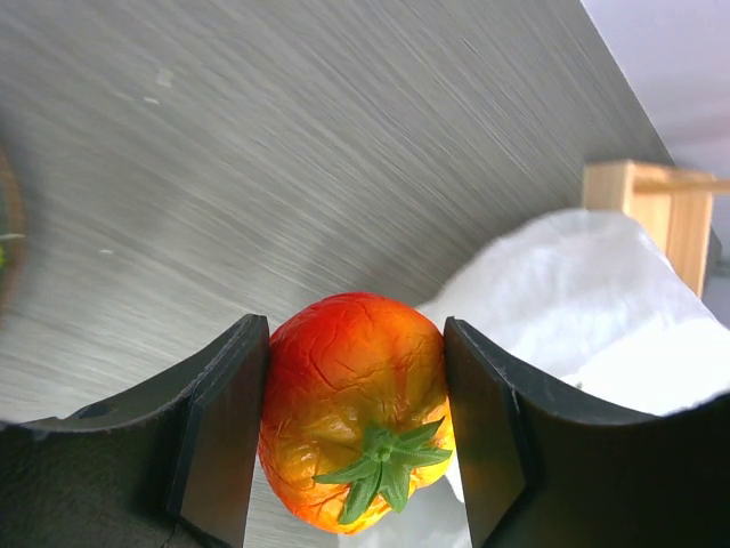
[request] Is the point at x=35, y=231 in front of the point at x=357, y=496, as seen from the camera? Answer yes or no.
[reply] no
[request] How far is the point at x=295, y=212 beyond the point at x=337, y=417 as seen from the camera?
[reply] I'd say 22.4 cm.
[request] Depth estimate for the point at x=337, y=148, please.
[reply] Looks like 36.1 cm.
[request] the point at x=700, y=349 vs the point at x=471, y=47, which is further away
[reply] The point at x=471, y=47 is farther.
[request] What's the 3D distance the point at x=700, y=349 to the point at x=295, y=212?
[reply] Approximately 29.2 cm.
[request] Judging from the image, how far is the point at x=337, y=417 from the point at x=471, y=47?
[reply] My estimate is 41.1 cm.
